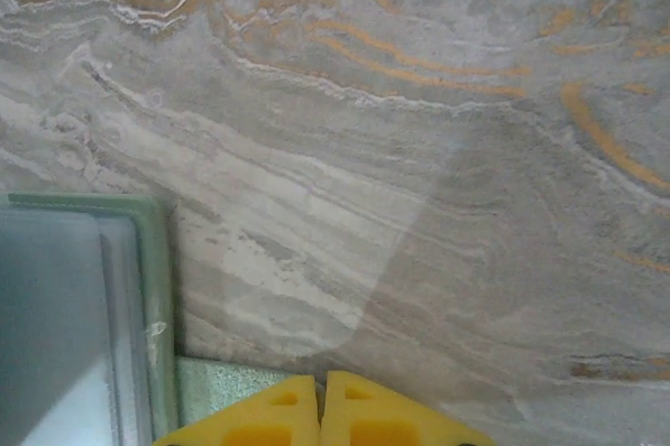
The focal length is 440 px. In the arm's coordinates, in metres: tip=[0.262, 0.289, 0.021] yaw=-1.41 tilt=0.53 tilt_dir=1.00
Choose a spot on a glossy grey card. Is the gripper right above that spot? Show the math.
Glossy grey card: at (33, 343)
Going straight down, the gripper lands at: (329, 386)
Gap right in the image ≈ -0.080 m
Gap up in the image ≈ 0.005 m
Image right, in the arm's axes = (cos(yaw), sin(yaw)) = (cos(-1.41), sin(-1.41)) = (0.160, -0.987)
Image up, in the arm's axes = (-sin(yaw), cos(yaw)) = (0.987, 0.160)
Move = gap right × image right + gap up × image up = -0.080 × (0.160, -0.987) + 0.005 × (0.987, 0.160) = (-0.008, 0.080) m
Goal = tip + move = (0.262, 0.289) + (-0.008, 0.080) = (0.254, 0.369) m
Distance to move = √((-0.008)² + 0.080²) = 0.080 m
Lined up (within 0.02 m)? 0.080 ≥ 0.02, so no
